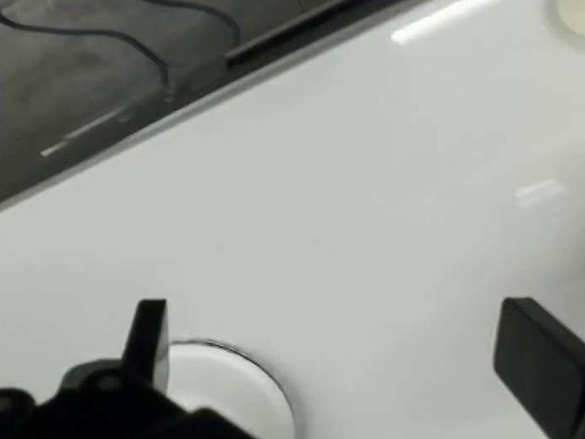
What's the camera depth reading for the point at <448, 142>? Use centimetres. Digits only. 39.9
What distance is the point at <526, 208> from the camera at? Use centimetres. Digits only. 41.7
How far is the point at <561, 258> from me, looking through this camera? Use centimetres. Digits only. 43.2
what is distance between the point at <526, 208> and the point at <448, 142>
Use centimetres. Digits only. 7.0
How far does the point at <399, 234> lie from the point of view of this shot? Use centimetres. Digits only. 42.3
How far is the point at <475, 248> from where the picture was taken? Use centimetres. Digits only. 42.8
